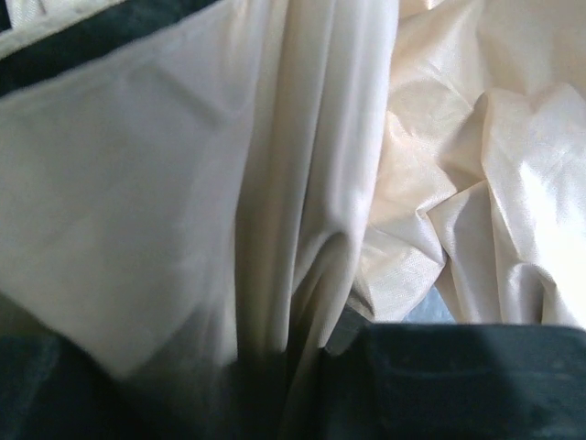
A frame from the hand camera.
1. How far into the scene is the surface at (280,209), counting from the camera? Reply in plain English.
Roughly 7.9 centimeters from the viewpoint.
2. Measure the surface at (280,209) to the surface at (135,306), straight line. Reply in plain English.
Somewhere around 3.2 centimeters.
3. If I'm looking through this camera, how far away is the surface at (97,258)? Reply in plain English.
Its depth is about 6.0 centimeters.
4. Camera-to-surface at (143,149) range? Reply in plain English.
5.9 centimeters, roughly.
